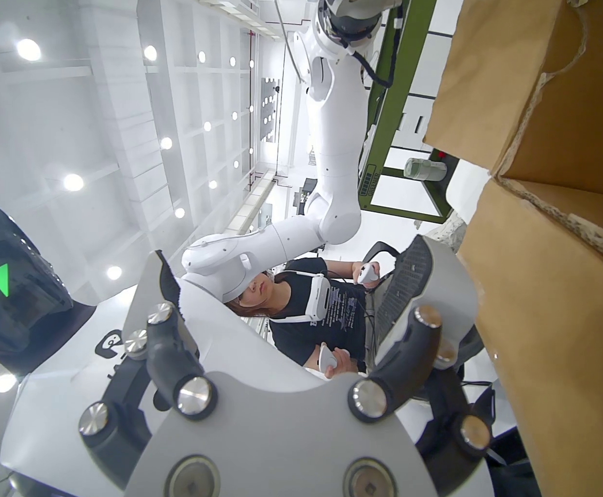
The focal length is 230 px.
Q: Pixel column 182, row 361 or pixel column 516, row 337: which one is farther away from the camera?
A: pixel column 516, row 337
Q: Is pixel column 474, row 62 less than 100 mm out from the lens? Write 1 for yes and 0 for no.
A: 0
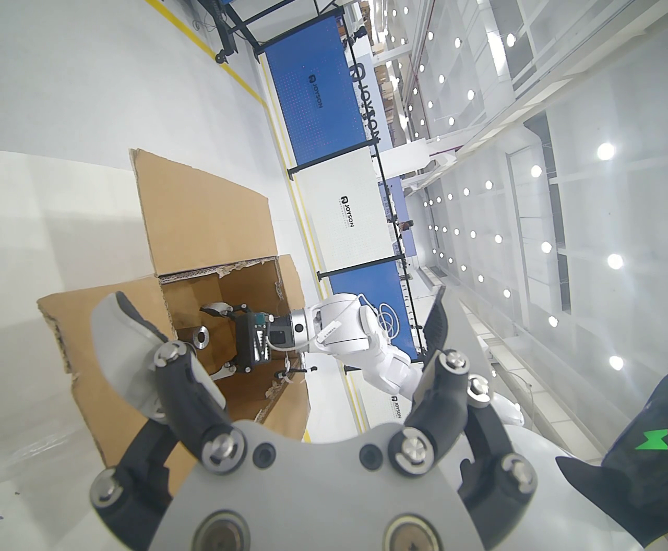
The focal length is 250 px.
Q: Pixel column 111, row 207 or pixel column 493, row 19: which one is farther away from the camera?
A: pixel column 493, row 19
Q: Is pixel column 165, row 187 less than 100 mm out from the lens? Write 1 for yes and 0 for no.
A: 0
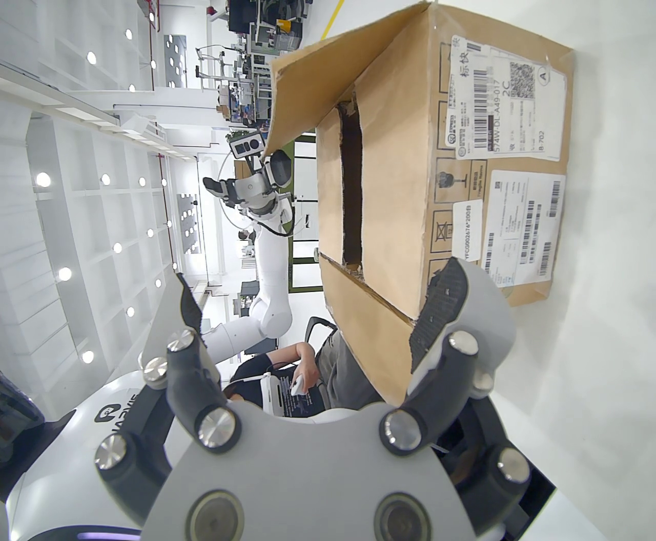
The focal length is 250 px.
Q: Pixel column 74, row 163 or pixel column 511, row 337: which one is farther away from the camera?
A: pixel column 74, row 163
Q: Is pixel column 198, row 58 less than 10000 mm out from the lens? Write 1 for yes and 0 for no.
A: 1
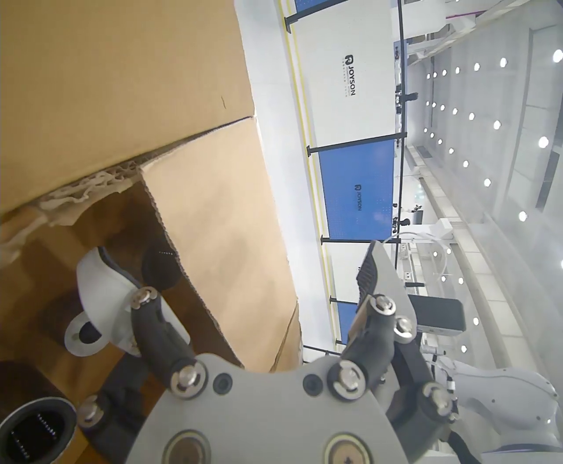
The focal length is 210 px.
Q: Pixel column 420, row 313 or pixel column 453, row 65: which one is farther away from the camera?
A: pixel column 453, row 65
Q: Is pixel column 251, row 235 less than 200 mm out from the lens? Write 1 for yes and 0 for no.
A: 1
